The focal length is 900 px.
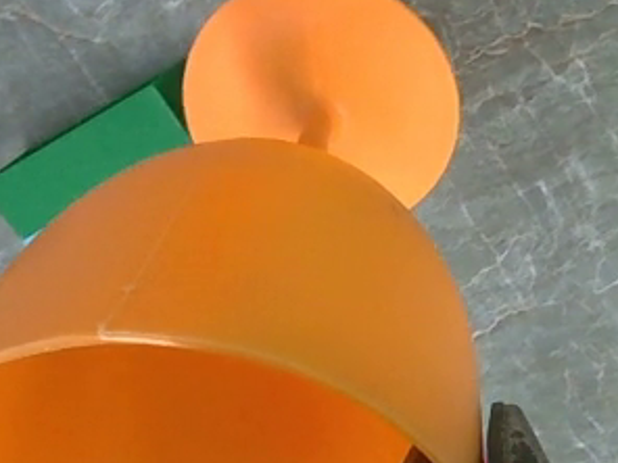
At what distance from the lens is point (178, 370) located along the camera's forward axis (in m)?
0.173

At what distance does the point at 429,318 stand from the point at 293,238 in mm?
22

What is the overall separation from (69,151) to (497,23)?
129mm

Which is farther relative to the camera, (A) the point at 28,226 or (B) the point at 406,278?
(A) the point at 28,226

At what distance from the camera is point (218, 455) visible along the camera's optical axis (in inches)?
6.54

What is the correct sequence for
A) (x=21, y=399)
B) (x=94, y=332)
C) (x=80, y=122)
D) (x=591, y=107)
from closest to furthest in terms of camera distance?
(x=94, y=332) < (x=21, y=399) < (x=591, y=107) < (x=80, y=122)

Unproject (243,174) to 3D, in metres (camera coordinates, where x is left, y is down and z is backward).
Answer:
(0.009, -0.008, -0.136)

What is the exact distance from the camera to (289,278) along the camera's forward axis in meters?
0.115

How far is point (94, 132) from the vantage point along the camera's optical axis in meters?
0.276

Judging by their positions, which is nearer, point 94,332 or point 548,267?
point 94,332

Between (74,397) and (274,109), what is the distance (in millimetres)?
114

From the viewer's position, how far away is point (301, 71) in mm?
250

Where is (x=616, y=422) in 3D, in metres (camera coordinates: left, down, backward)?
(-0.113, 0.071, -0.318)

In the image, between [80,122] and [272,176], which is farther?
[80,122]

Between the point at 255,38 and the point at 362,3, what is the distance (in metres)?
0.029

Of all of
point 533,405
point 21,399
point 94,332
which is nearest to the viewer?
point 94,332

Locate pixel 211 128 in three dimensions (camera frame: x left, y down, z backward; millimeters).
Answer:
(24, -27, -254)

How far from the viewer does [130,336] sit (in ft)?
0.330

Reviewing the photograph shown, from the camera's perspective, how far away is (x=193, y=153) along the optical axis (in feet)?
0.479

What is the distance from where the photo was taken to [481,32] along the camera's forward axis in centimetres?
27.3

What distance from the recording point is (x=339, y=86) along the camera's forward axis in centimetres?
25.0
